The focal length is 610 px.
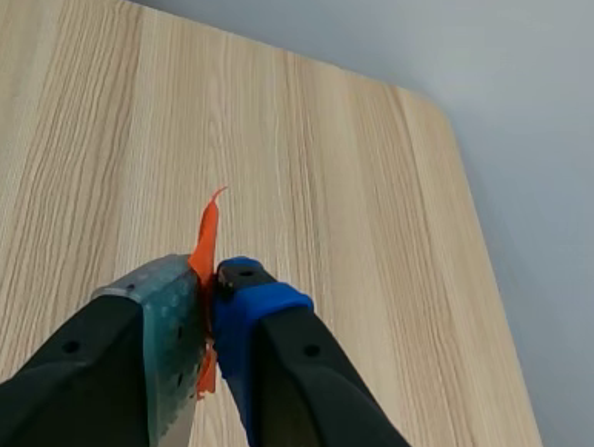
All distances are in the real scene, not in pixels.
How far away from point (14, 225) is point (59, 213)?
0.036m

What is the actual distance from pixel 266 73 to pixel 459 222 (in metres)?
0.268

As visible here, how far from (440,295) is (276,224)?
0.180m

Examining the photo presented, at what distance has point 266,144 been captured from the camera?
613 mm

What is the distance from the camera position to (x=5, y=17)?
0.561 metres

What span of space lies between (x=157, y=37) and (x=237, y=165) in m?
0.174

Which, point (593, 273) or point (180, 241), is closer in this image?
point (180, 241)

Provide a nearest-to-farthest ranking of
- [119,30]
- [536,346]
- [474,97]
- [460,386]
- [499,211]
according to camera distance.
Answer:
[460,386], [119,30], [474,97], [499,211], [536,346]

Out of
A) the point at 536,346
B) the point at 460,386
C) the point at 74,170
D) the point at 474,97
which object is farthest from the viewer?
the point at 536,346

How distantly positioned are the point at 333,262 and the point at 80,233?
0.740ft

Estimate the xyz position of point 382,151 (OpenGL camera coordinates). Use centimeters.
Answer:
(9.5, 7.9, -68.5)

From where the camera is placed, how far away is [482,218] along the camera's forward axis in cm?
84.9

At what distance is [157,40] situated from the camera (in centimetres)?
63.3

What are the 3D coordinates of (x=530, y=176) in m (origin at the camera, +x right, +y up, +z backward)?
(0.296, 0.059, -0.785)

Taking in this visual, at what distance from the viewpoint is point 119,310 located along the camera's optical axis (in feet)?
0.317

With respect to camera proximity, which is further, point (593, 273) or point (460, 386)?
point (593, 273)

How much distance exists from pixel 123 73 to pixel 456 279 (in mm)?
388

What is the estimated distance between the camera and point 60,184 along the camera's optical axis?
48.6 cm

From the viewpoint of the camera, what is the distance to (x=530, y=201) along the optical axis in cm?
80.4

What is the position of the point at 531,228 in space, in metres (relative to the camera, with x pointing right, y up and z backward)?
(0.314, -0.008, -0.824)

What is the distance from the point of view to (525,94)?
29.07 inches

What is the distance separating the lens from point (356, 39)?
800 mm

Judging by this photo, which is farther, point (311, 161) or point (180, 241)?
point (311, 161)
